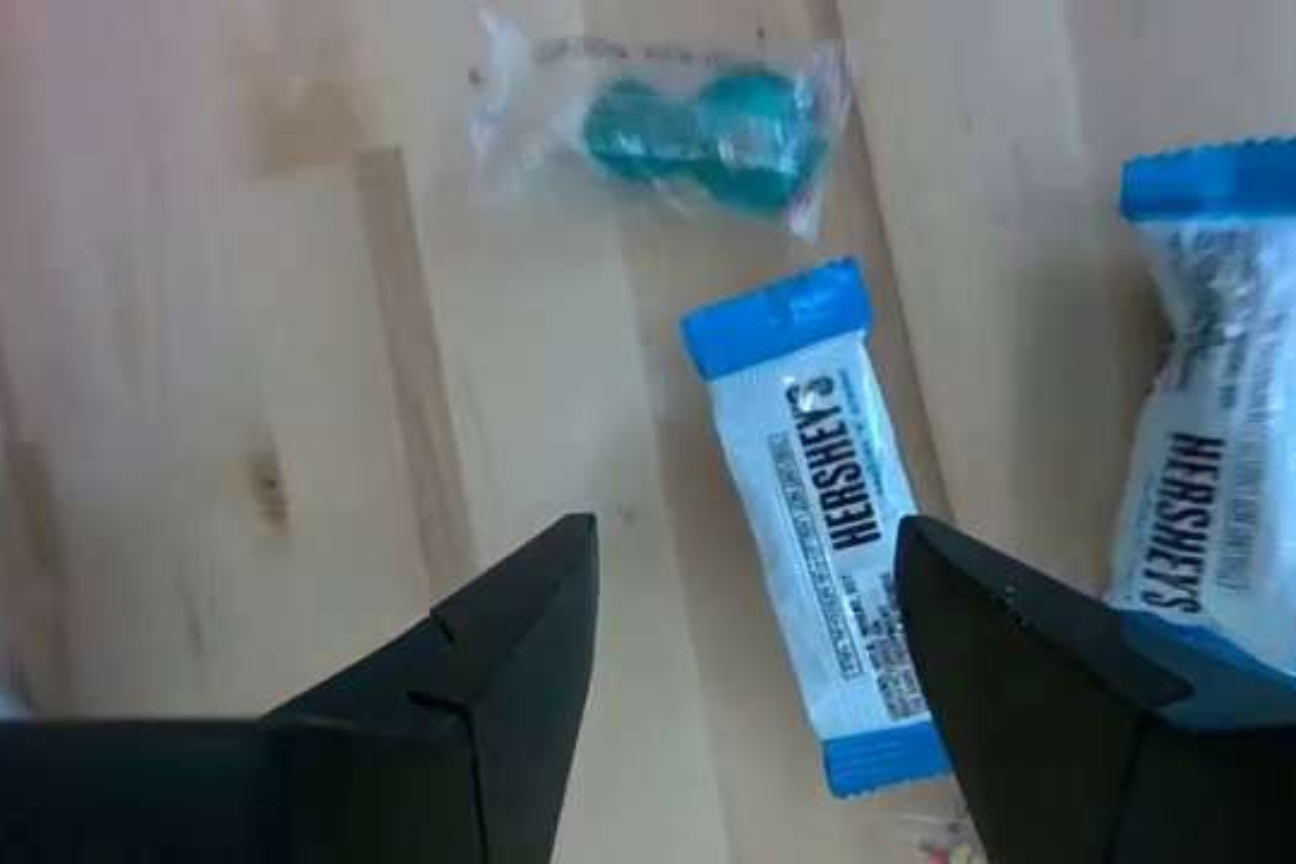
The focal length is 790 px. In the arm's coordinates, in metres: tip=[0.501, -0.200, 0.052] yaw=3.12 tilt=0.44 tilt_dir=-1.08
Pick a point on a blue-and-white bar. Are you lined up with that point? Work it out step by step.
Blue-and-white bar: at (817, 522)
Where the gripper would land: (793, 533)
Gap right in the picture ≈ 0.004 m
Gap up in the picture ≈ 0.002 m
Picture right, in the arm's axes = (cos(yaw), sin(yaw)) = (cos(3.12), sin(3.12)) = (-1.000, 0.022)
Picture up, in the arm's axes = (-sin(yaw), cos(yaw)) = (-0.022, -1.000)
Move = gap right * picture right + gap up * picture up = 0.004 * (-1.000, 0.022) + 0.002 * (-0.022, -1.000) = (-0.004, -0.002) m
New position = tip + move = (0.501, -0.200) + (-0.004, -0.002) = (0.497, -0.202) m
Distance to move = sqrt((-0.004)^2 + (-0.002)^2) = 0.004 m
Lined up (within 0.02 m)? 0.004 < 0.02, so yes
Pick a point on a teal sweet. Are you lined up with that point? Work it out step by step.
Teal sweet: at (697, 138)
Where the gripper would land: (793, 533)
Gap right in the picture ≈ -0.019 m
Gap up in the picture ≈ 0.074 m
Picture right, in the arm's axes = (cos(yaw), sin(yaw)) = (cos(3.12), sin(3.12)) = (-1.000, 0.022)
Picture up, in the arm's axes = (-sin(yaw), cos(yaw)) = (-0.022, -1.000)
Move = gap right * picture right + gap up * picture up = -0.019 * (-1.000, 0.022) + 0.074 * (-0.022, -1.000) = (0.017, -0.074) m
New position = tip + move = (0.501, -0.200) + (0.017, -0.074) = (0.518, -0.274) m
Distance to move = sqrt(0.017^2 + (-0.074)^2) = 0.076 m
Lined up (within 0.02 m)? 0.076 >= 0.02, so no
